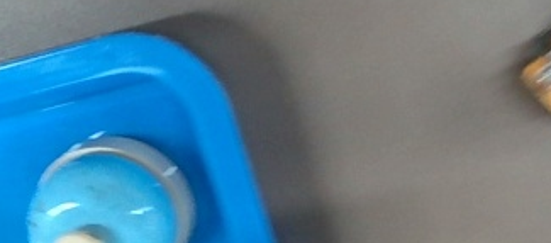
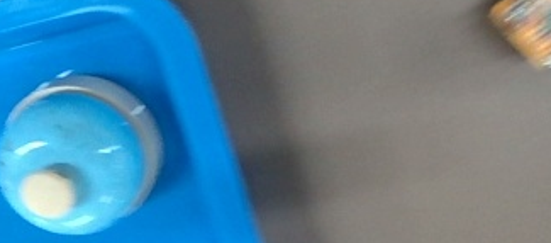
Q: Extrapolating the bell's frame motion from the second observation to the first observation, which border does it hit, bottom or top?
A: bottom
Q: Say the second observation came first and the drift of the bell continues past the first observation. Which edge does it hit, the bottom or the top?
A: the bottom
